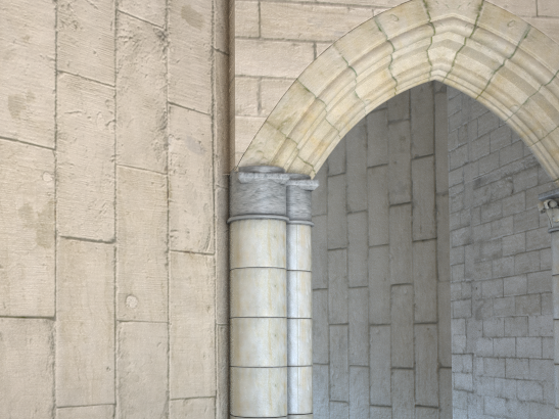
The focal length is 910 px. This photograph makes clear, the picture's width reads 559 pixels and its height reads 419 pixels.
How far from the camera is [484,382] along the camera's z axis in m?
6.48

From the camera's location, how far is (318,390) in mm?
8148

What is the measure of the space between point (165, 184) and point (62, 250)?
0.69m

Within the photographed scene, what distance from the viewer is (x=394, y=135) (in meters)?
7.75

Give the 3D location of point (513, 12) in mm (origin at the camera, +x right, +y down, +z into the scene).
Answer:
(1166, -977, 4739)

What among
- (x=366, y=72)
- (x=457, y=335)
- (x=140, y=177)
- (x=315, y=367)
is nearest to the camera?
(x=140, y=177)

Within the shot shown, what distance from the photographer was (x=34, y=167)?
3.51 meters

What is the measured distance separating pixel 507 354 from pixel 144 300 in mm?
3142

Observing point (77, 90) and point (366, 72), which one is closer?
point (77, 90)

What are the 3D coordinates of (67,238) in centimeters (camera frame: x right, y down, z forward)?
(-85, 12, 361)

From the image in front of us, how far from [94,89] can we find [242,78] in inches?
33.1

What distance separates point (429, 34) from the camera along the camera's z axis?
4.63 metres

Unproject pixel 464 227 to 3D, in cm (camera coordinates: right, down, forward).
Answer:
(138, 14, 694)

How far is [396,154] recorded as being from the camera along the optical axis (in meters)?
7.72

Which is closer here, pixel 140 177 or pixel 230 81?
pixel 140 177

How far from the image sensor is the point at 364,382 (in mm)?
7731

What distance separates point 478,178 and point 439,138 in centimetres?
75

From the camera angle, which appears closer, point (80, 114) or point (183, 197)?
point (80, 114)

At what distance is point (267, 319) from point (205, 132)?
0.95 m

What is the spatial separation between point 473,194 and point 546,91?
2072 mm

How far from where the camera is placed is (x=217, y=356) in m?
4.29

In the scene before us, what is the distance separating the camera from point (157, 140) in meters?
4.10

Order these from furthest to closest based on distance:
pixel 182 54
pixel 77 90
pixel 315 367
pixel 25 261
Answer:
pixel 315 367, pixel 182 54, pixel 77 90, pixel 25 261
